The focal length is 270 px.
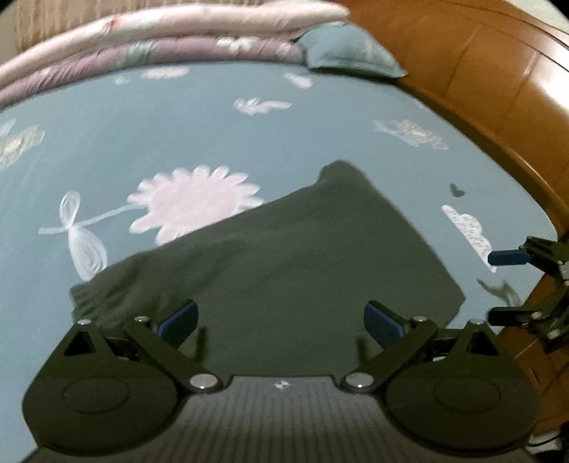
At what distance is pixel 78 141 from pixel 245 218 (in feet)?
1.126

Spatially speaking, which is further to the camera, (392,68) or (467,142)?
(392,68)

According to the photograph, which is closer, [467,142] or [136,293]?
[136,293]

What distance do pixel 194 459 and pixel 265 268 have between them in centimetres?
16.7

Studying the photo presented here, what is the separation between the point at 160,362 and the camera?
66mm

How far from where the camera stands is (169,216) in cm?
24.8

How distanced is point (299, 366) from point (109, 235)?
206 mm

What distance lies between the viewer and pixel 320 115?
49.7 cm

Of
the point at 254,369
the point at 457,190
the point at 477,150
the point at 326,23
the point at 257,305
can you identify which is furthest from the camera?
the point at 326,23

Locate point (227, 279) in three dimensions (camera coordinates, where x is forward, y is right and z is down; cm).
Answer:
(19.0, -4.0, 2.8)

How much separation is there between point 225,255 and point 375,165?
30.6 cm

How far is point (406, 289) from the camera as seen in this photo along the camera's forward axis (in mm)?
209

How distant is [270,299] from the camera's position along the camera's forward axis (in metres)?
0.186

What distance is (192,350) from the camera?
0.487 feet

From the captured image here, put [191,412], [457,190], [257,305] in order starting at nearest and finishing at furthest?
1. [191,412]
2. [257,305]
3. [457,190]

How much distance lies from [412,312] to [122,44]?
1038 millimetres

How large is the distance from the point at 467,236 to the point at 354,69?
2.659ft

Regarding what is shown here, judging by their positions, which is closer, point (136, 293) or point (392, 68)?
point (136, 293)

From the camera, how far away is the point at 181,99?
0.461 metres

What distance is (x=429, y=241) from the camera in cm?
29.7

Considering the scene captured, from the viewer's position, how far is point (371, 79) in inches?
35.92

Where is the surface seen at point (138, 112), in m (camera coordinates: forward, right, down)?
(0.402, -0.271, -0.240)

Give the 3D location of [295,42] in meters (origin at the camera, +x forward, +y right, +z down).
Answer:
(0.832, 0.051, -0.776)
